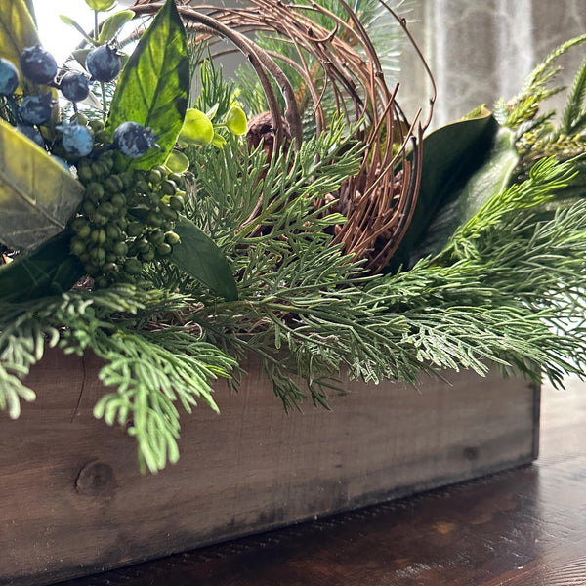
Seen from the camera, the green berry cluster @ (125,219) lies at a depth of 43.4 cm.
The distance from the camera to the glossy green leaf @ (445,174) exceeds that to the blue berry @ (134,139) by 24.8 cm.
Between the surface at (214,324) and the pinecone @ (265,133), the one lying at greater depth is the pinecone @ (265,133).
The estimated depth of the surface at (370,471) from the camera is 61.5 cm.
Relative to the camera, the surface at (308,254) sits at a depth of 49.5 cm.
From the lens, the surface at (128,163) is about 42.7 cm away.
